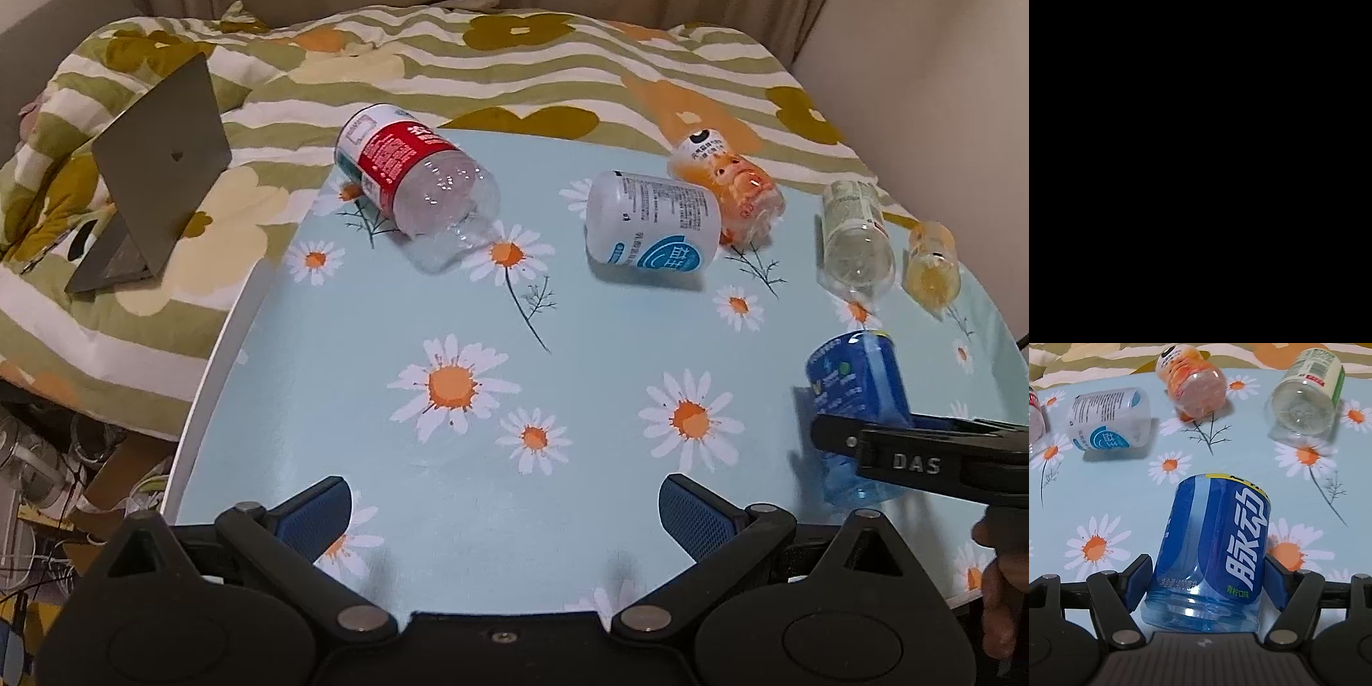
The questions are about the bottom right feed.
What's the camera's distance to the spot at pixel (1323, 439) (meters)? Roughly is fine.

Approx. 0.24m

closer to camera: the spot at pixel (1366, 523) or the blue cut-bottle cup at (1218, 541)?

The blue cut-bottle cup at (1218, 541)

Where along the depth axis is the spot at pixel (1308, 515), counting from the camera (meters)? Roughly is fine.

Approx. 0.20m

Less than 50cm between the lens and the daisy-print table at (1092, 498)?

Yes

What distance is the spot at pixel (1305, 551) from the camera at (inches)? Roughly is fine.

Approx. 7in

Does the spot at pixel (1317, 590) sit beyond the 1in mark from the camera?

Yes

